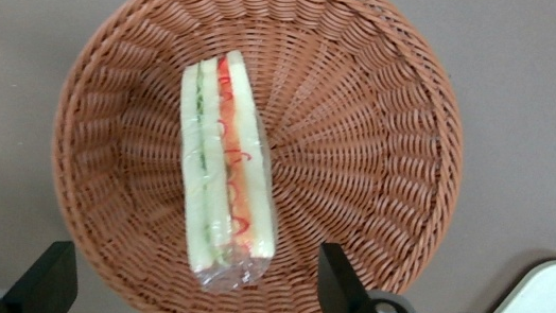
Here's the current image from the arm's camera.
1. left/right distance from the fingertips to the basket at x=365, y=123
4.7 inches right
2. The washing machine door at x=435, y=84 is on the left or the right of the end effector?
not in the image
